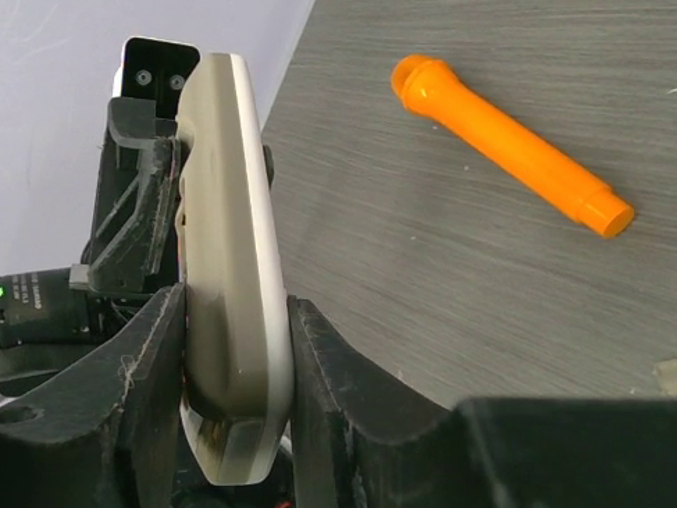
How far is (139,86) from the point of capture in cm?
30.1

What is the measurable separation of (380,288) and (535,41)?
0.239m

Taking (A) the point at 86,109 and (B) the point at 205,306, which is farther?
(A) the point at 86,109

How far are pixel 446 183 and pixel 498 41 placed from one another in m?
0.129

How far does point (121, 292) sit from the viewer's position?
22.9 cm

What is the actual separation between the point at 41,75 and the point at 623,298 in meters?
0.568

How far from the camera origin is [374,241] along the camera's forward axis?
1.845ft

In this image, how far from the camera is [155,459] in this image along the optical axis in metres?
0.081

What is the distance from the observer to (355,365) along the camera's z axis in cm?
10.0

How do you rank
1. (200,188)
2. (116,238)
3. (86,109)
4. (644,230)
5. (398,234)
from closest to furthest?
(200,188) → (116,238) → (644,230) → (398,234) → (86,109)

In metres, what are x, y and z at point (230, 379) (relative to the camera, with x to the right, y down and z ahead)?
(-0.022, 0.025, 0.120)

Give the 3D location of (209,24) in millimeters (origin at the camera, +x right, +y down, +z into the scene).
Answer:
(-155, -275, 699)

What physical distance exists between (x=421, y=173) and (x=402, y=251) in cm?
7.2

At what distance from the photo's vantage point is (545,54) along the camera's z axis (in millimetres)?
497

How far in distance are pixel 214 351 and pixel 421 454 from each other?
8.9 cm

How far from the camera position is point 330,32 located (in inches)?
26.87

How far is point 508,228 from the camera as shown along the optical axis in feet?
1.575

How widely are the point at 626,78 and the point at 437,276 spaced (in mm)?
195

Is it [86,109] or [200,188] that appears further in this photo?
[86,109]

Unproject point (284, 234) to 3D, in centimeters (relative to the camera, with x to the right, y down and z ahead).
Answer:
(-6.0, -2.1, 64.9)

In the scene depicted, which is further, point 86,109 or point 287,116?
point 287,116

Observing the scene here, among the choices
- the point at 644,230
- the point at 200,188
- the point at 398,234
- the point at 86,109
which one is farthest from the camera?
the point at 86,109

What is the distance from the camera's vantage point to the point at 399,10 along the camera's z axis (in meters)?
0.618
